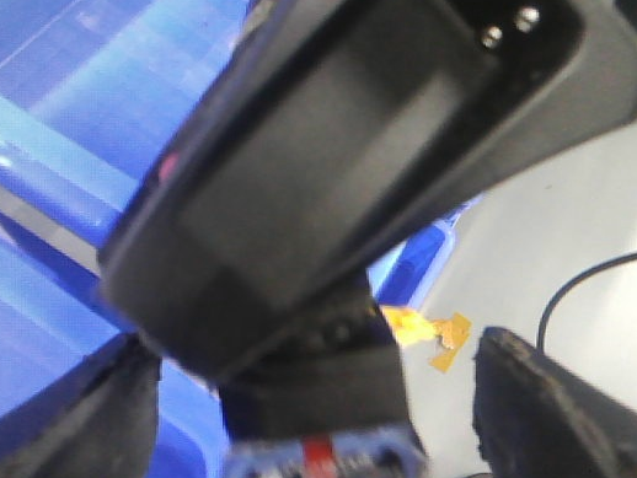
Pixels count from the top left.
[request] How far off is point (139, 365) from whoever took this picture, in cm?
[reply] 10
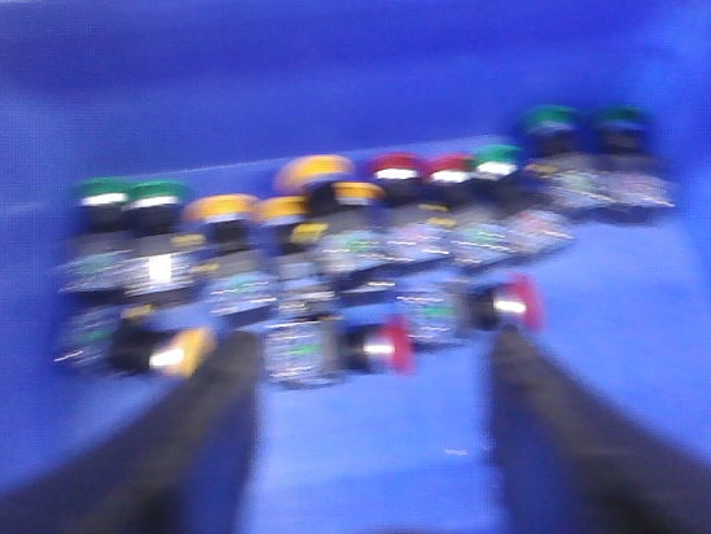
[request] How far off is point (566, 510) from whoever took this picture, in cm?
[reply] 8
